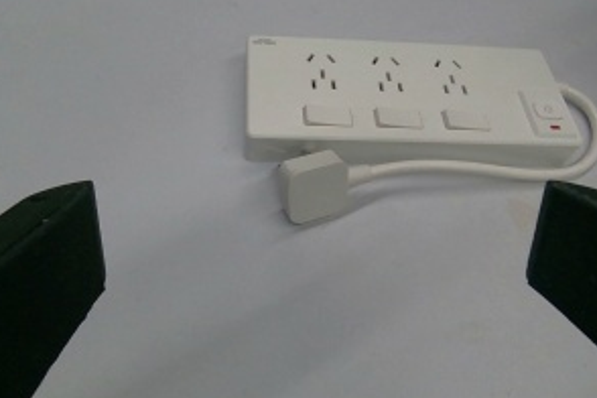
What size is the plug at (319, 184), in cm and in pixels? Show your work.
Real size ≈ 3.6 cm
Endpoints: (283, 194), (346, 178)
Apparent size = √((346 − 283)² + (194 − 178)²) = 65 px
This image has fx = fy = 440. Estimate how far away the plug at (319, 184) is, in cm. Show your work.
Distance from the camera = focal length × real size ÷ apparent size = 440 × 3.6 ÷ 65 = 24.4 cm
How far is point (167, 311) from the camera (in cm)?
21.8
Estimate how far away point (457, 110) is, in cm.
27.2
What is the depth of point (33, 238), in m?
0.071
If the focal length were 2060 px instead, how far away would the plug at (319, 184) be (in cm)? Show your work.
Distance from the camera = focal length × real size ÷ apparent size = 2060 × 3.6 ÷ 65 = 114.1 cm
